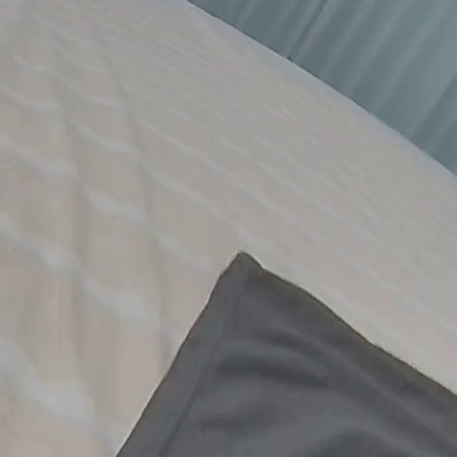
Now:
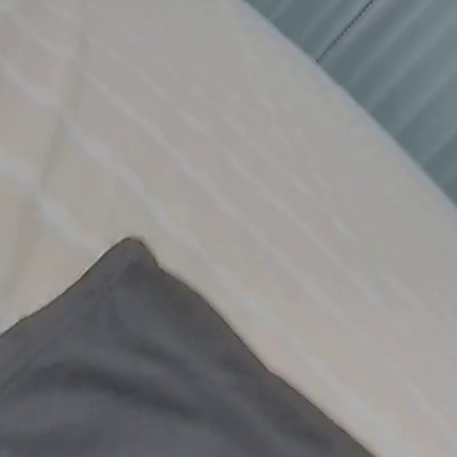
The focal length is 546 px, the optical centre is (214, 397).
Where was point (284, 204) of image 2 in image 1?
[323, 201]
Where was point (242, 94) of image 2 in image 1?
[253, 107]
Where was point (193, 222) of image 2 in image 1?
[266, 231]
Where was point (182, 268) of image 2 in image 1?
[280, 270]
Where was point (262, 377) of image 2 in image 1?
[363, 348]
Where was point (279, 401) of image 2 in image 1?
[381, 365]
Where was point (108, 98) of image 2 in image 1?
[161, 136]
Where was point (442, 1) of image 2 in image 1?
out of view
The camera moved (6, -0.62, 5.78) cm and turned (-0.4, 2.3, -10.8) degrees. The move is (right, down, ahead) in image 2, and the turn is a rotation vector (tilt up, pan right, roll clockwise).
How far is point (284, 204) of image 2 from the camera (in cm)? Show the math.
Same point in image 1: (323, 201)
Lens distortion: too large to triangulate
Depth ≈ 46.5 cm
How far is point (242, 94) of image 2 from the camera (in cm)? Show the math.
Same point in image 1: (253, 107)
Lens distortion: too large to triangulate
Depth ≈ 59.0 cm
